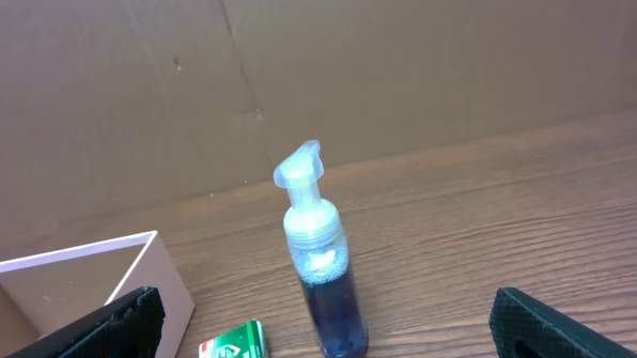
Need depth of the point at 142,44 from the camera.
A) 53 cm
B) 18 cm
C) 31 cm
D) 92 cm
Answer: A) 53 cm
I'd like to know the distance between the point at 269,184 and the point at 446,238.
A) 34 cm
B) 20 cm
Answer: A) 34 cm
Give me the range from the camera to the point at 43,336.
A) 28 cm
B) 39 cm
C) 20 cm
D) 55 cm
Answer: B) 39 cm
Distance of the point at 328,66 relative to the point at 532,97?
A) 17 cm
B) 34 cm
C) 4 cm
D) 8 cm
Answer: B) 34 cm
